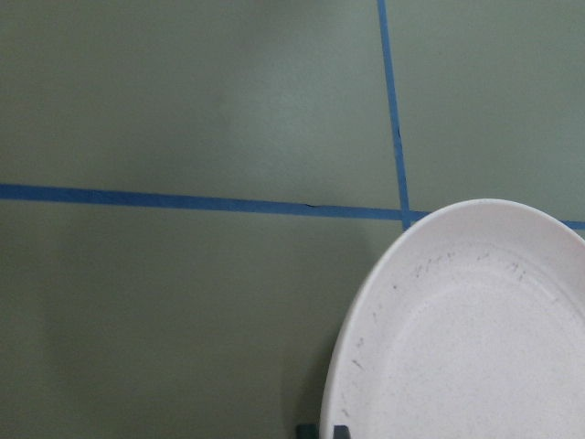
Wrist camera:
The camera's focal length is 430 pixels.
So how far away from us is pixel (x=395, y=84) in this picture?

approximately 42.3 centimetres

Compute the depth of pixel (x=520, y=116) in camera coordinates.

approximately 49.6 centimetres

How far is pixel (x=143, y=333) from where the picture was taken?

approximately 27.9 centimetres

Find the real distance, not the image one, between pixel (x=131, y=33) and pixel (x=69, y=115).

approximately 8.2 centimetres

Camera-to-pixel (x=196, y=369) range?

approximately 28.8 centimetres

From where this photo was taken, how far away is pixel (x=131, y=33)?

approximately 31.8 centimetres

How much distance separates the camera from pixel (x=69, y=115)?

approximately 28.8 centimetres

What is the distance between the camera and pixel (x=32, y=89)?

approximately 28.2 centimetres

